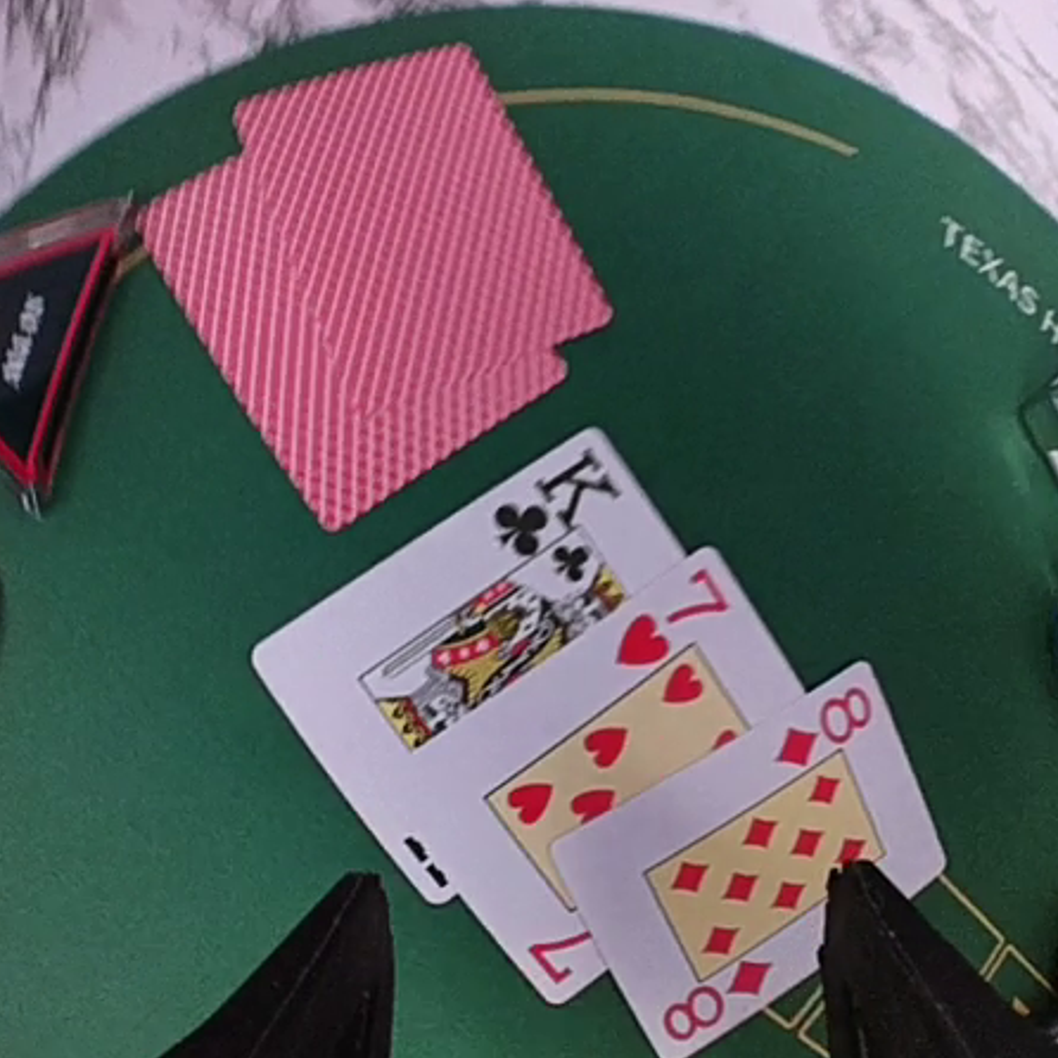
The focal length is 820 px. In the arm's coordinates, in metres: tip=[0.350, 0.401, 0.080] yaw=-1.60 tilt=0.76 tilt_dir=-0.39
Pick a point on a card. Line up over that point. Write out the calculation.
Card: pixel (698, 881)
Where the gripper would land: (503, 836)
Error right in the image ≈ 0.042 m
Error up in the image ≈ -0.014 m
Image right, in the arm's axes = (cos(yaw), sin(yaw)) = (cos(-1.60), sin(-1.60)) = (-0.029, -1.000)
Image up, in the arm's axes = (-sin(yaw), cos(yaw)) = (1.000, -0.029)
Move = error right × image right + error up × image up = 0.042 × (-0.029, -1.000) + (-0.014) × (1.000, -0.029) = (-0.015, -0.042) m
Goal = tip + move = (0.350, 0.401) + (-0.015, -0.042) = (0.335, 0.359) m
Distance to move = √((-0.015)² + (-0.042)²) = 0.045 m
Already lined up (within 0.02 m)? 0.045 ≥ 0.02, so no
